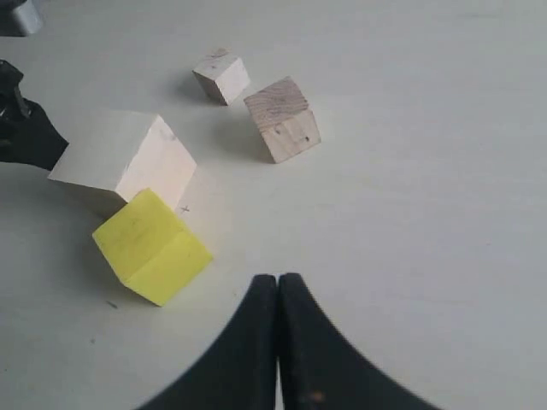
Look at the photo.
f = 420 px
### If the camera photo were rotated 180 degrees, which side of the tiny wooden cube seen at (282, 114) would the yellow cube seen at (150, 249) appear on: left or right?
right

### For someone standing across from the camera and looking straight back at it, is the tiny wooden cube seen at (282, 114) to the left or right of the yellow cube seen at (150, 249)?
left

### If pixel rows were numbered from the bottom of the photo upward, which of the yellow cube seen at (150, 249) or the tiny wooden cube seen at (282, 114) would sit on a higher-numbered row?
the tiny wooden cube

